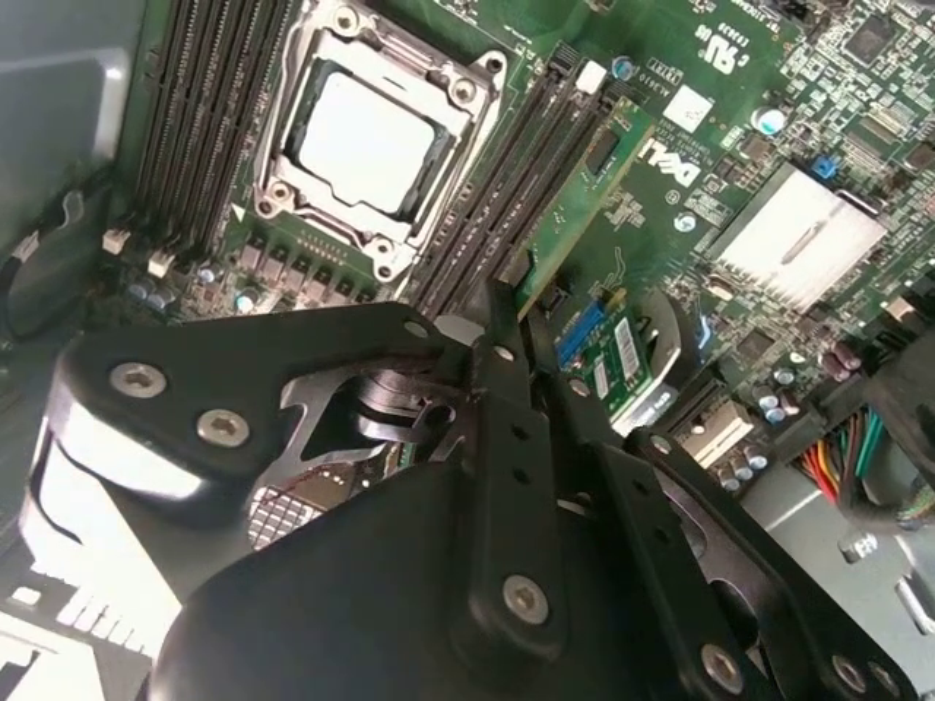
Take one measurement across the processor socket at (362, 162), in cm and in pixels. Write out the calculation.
Real size ≈ 8.2 cm
Edge pixels: (336, 238), (407, 34)
Size in pixels = √((407 − 336)² + (238 − 34)²) = 216 px
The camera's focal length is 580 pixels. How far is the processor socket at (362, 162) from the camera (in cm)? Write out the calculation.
Depth = focal length × real size ÷ size in pixels = 580 × 8.2 ÷ 216 = 22.0 cm
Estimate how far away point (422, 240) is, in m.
0.239
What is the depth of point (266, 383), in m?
0.085
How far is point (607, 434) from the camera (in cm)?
12.0
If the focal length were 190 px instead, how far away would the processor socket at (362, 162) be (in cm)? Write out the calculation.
Depth = focal length × real size ÷ size in pixels = 190 × 8.2 ÷ 216 = 7.2 cm
